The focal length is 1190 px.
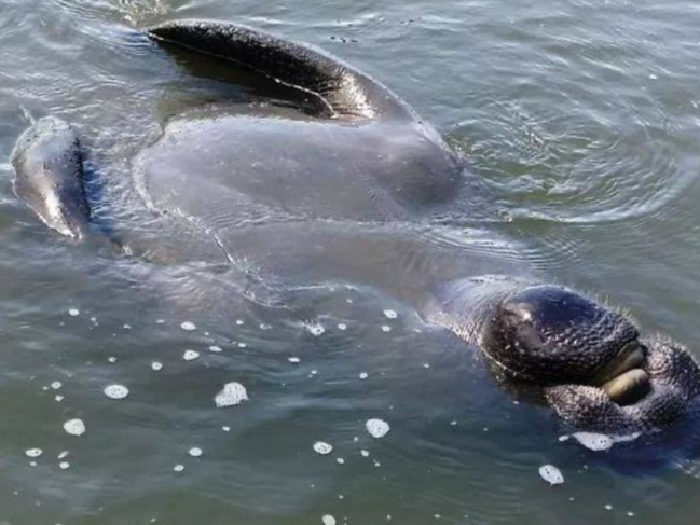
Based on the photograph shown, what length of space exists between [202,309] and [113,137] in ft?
6.13

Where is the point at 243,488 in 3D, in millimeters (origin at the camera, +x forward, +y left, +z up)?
(4893, 439, -932)

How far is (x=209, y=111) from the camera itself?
7.52 m

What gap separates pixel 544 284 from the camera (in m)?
5.39

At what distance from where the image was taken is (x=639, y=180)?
7.69 m

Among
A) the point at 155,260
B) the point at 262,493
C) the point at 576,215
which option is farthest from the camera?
the point at 576,215

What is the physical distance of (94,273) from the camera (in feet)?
19.9

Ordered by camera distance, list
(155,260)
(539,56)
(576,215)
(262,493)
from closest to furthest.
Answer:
(262,493) → (155,260) → (576,215) → (539,56)

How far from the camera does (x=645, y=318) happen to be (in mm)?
6246

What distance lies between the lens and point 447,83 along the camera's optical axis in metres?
8.65

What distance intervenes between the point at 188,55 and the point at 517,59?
8.35 ft

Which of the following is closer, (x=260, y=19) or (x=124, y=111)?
(x=124, y=111)

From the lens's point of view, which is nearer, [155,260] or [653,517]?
[653,517]

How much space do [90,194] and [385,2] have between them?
427 centimetres

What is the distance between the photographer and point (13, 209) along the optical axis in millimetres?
6513

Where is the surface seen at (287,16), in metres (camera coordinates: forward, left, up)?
(9.61, 0.51, 1.99)

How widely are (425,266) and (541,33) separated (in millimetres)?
4299

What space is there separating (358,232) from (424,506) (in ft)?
5.48

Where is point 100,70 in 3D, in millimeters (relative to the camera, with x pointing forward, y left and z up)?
(8227, 1722, 1327)

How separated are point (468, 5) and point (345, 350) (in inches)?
207

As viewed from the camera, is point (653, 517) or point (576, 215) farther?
point (576, 215)

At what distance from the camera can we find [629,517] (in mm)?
4885

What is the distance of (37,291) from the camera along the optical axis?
5.96 m
